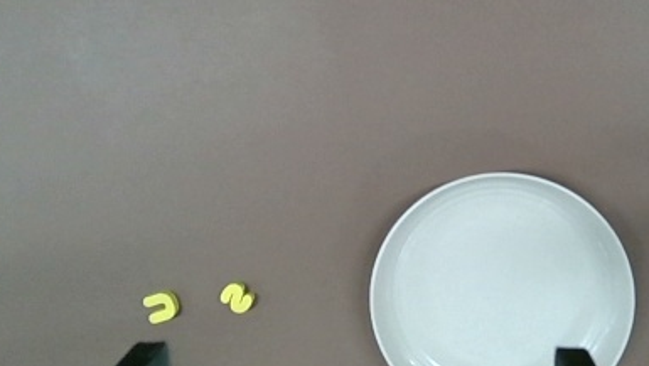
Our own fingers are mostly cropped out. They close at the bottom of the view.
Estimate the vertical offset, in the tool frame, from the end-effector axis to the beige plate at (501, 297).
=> down 0.115 metres
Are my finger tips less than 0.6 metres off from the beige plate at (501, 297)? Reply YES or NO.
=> YES
